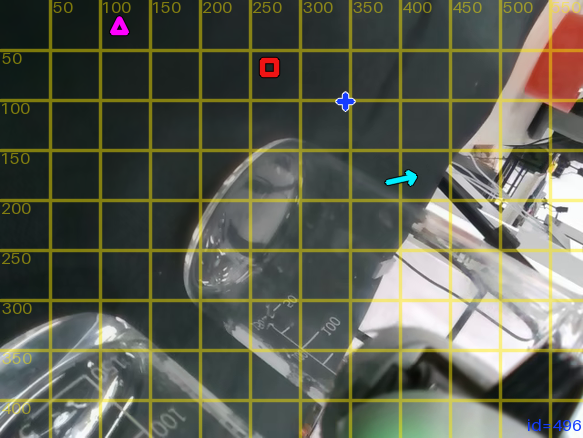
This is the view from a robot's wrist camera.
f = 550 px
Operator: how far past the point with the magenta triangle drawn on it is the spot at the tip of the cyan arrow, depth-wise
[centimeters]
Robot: 25.5 cm.
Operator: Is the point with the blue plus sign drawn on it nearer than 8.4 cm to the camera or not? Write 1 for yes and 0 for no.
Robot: 0
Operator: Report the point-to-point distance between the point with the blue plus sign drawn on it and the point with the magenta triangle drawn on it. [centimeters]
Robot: 11.2 cm.
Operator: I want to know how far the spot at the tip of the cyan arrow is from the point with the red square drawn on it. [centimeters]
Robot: 22.5 cm.
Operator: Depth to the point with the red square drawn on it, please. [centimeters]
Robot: 14.6 cm.
